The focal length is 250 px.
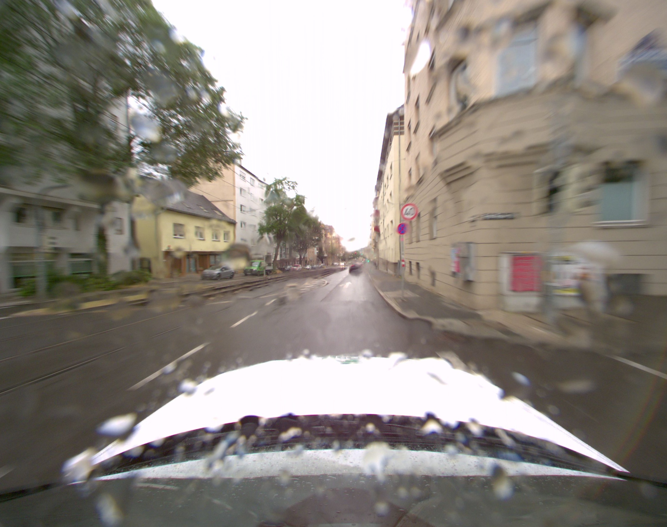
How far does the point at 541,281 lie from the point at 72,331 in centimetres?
1127

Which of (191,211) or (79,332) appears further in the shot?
(191,211)

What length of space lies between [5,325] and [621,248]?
16.0 m

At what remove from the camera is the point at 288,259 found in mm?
64949

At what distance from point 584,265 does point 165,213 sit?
30.6 meters

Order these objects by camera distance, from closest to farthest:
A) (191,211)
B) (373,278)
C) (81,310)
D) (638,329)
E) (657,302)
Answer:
(638,329) → (657,302) → (81,310) → (373,278) → (191,211)

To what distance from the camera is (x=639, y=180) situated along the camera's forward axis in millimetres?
6360

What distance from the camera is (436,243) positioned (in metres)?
10.5

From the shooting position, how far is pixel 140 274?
58.6ft

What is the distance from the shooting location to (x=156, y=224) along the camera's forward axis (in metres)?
24.6

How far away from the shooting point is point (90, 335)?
5.42 m

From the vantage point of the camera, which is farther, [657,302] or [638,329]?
[657,302]

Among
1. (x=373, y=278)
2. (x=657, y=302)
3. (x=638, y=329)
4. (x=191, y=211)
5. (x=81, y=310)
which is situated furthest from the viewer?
(x=191, y=211)

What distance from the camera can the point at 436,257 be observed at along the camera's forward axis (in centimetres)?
1049

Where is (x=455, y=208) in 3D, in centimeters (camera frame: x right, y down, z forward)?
(373, -166, 790)

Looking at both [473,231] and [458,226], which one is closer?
[473,231]

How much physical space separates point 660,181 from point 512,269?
13.5ft

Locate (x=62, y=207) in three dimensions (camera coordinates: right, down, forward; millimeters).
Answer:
(-17871, -3481, 16203)

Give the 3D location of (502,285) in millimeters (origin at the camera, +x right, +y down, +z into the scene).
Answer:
(4186, 591, 6357)

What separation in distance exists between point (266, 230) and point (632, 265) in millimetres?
38196

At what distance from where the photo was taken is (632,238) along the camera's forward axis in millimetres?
6204

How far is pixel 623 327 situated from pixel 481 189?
155 inches

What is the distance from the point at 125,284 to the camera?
54.9ft
